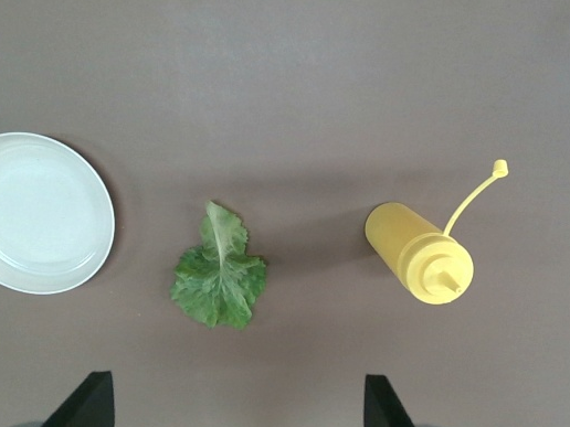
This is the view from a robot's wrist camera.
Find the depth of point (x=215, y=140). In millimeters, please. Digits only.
509

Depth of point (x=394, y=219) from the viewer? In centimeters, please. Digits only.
47.0

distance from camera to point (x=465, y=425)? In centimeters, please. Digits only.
62.0

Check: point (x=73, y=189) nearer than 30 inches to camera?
yes

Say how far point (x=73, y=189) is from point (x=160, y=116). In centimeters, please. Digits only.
14.0

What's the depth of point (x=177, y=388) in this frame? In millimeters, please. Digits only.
586

